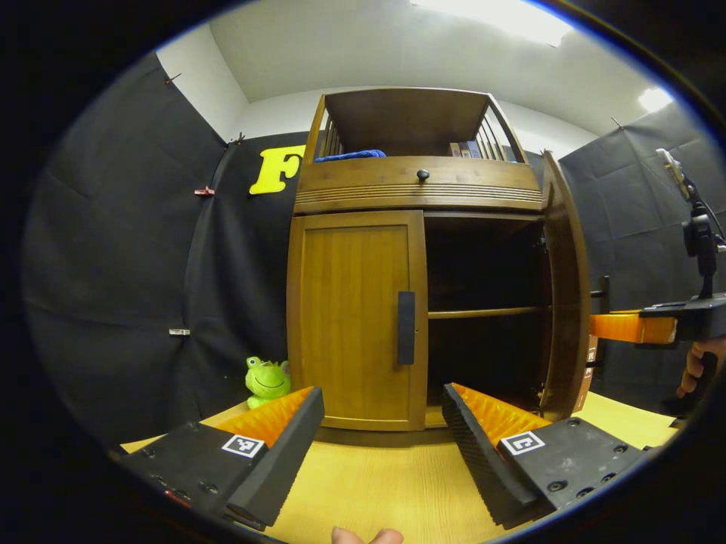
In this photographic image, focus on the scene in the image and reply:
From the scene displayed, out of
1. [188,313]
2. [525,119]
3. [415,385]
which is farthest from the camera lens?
[525,119]

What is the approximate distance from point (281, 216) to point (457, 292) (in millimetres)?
808

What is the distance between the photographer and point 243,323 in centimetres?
93.2

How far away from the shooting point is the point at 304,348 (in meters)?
0.46

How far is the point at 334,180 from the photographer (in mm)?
510

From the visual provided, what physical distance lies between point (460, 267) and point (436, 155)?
0.55 metres

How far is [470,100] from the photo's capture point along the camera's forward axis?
22.12 inches

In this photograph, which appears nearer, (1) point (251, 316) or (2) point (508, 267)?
(2) point (508, 267)

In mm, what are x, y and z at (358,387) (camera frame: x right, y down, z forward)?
(-12, 270, 444)

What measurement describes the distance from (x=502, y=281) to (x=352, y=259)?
0.53 m

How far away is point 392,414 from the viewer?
1.413 ft

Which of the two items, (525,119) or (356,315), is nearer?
(356,315)

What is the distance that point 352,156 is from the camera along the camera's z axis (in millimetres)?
558

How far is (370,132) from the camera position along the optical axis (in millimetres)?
830

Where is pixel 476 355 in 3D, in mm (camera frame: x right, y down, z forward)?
(412, 348, 766)

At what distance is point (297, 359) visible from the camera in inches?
18.03

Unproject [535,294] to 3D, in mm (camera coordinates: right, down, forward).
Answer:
(404, 59, 464)

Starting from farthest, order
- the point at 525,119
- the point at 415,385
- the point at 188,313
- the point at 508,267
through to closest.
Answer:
the point at 525,119 → the point at 188,313 → the point at 508,267 → the point at 415,385

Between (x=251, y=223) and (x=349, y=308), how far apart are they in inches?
30.63

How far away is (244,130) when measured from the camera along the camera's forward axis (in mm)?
1197

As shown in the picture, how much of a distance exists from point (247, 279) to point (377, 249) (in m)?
0.72

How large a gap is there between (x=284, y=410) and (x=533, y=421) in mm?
129
